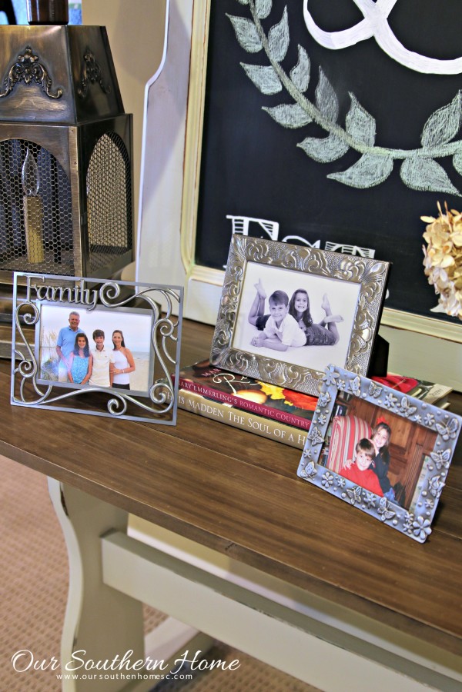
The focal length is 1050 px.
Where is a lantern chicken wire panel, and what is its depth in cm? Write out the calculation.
Location: (108, 201)
Endpoints: (105, 266), (110, 132)
Apparent size = √((110 - 105)² + (266 - 132)²) = 134 px
True size ≈ 19.5 cm
Depth = focal length × true size / apparent size = 1050 × 19.5 / 134 = 152.8 cm
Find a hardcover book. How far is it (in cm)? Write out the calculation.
Location: (249, 394)
Endpoints: (180, 372), (313, 414)
Apparent size = √((313 - 180)² + (414 - 372)²) = 139 px
True size ≈ 18.1 cm
Depth = focal length × true size / apparent size = 1050 × 18.1 / 139 = 136.7 cm
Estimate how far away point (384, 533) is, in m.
1.187
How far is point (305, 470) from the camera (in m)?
1.263
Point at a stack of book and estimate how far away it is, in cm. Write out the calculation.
Location: (270, 401)
Endpoints: (178, 401), (446, 401)
Apparent size = 446 - 178 = 268 px
True size ≈ 34.9 cm
Depth = focal length × true size / apparent size = 1050 × 34.9 / 268 = 136.7 cm
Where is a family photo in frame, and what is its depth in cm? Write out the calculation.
Location: (296, 311)
Endpoints: (216, 322), (383, 301)
Apparent size = √((383 - 216)² + (322 - 301)²) = 168 px
True size ≈ 22.1 cm
Depth = focal length × true size / apparent size = 1050 × 22.1 / 168 = 138.1 cm
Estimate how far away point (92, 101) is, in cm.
142.9
